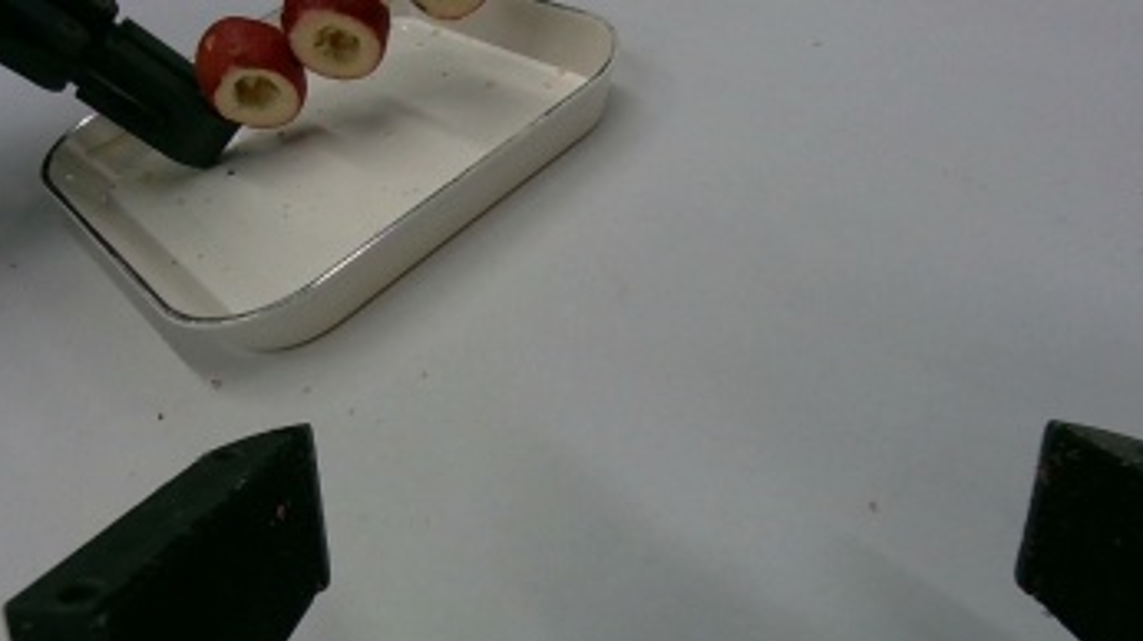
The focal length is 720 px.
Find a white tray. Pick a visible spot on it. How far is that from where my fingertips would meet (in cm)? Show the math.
Where the fingertips would meet: at (660, 437), depth ≈ 11.2 cm
White tray: at (252, 246), depth ≈ 20.8 cm
Forward = object depth − fingertip depth = 20.8 − 11.2 = 9.6 cm
Right of the fingertips ≈ -11.1 cm
Down from the fingertips ≈ -5.0 cm
Straight-line distance = √(forward² + right² + down²) = √(9.6² + (-11.1)² + (-5.0)²) = 15.5 cm
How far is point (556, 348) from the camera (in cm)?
16.7
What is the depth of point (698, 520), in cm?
13.5
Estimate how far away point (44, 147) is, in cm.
27.8
